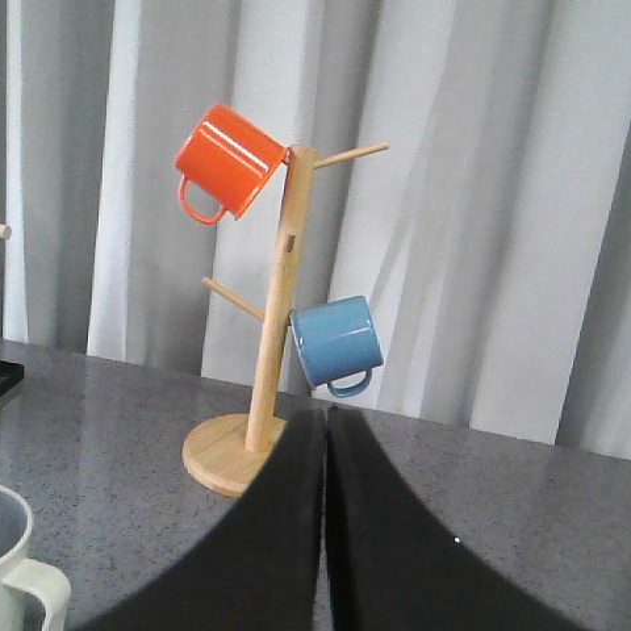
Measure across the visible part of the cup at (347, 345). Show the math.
Physical size ≈ 6.7 cm
Edge pixels: (300, 358), (376, 338)
Size in pixels = √((376 - 300)² + (358 - 338)²) = 79 px
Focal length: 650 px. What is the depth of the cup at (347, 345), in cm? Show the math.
Depth = focal length × physical size / size in pixels = 650 × 6.7 / 79 = 55.1 cm
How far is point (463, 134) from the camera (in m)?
0.65
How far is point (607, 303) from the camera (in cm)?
69.2
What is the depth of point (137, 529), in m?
0.49
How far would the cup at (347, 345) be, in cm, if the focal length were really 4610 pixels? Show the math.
Depth = focal length × physical size / size in pixels = 4610 × 6.7 / 79 = 391.0 cm
